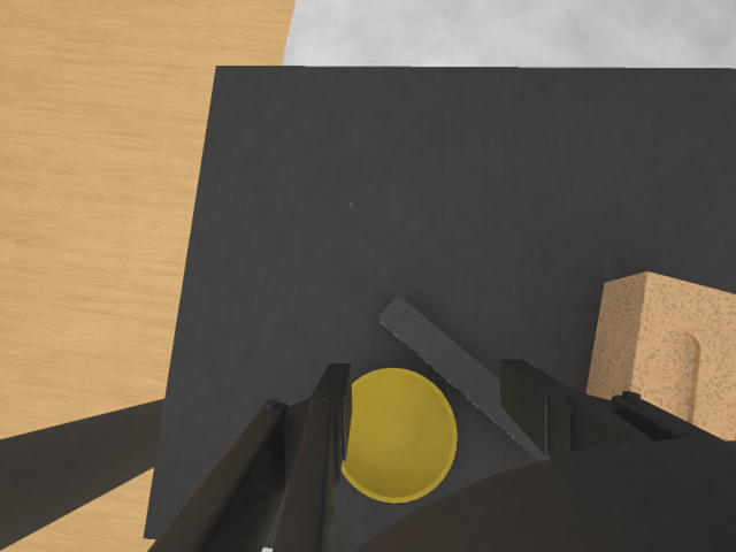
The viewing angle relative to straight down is 12 degrees.
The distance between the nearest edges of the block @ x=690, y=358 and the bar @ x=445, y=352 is 2 centimetres.
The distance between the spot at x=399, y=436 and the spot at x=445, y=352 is 7 centimetres.
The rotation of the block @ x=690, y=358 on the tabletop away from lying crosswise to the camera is 73 degrees.
